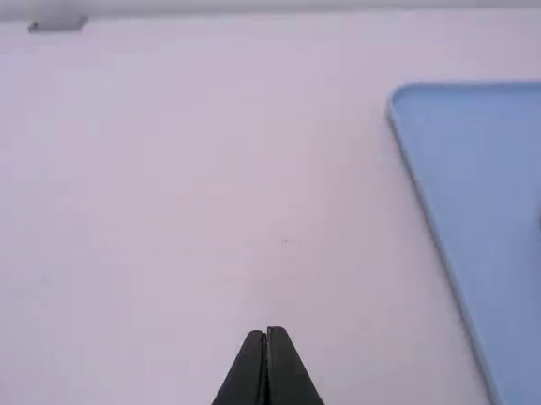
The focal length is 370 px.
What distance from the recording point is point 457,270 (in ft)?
0.73

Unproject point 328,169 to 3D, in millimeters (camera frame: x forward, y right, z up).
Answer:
(291, 45, 26)

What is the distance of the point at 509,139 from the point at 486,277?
146mm

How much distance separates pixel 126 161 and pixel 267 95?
0.15 m

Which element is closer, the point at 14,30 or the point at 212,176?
the point at 212,176

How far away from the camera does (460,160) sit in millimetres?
292

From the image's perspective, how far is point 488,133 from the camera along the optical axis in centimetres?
31.4

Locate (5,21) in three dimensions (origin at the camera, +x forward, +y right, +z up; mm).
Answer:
(486, -351, 240)

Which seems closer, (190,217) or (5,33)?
(190,217)

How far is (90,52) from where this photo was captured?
411mm

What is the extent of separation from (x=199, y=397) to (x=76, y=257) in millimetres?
124

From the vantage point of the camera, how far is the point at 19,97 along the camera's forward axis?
35.5 centimetres

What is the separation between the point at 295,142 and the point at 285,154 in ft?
0.06

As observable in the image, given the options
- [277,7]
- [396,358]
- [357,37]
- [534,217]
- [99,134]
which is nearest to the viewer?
[396,358]

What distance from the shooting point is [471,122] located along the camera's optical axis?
323 mm

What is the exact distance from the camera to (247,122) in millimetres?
329

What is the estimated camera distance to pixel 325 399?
0.18 meters

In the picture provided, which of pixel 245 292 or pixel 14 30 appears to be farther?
pixel 14 30

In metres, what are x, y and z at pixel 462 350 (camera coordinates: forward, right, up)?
(0.201, 0.106, -0.082)

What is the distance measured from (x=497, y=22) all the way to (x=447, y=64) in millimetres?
133

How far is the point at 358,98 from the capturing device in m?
0.35

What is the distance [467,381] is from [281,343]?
6.40 inches

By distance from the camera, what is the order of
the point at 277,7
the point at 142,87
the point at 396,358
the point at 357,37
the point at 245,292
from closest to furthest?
the point at 396,358 < the point at 245,292 < the point at 142,87 < the point at 357,37 < the point at 277,7
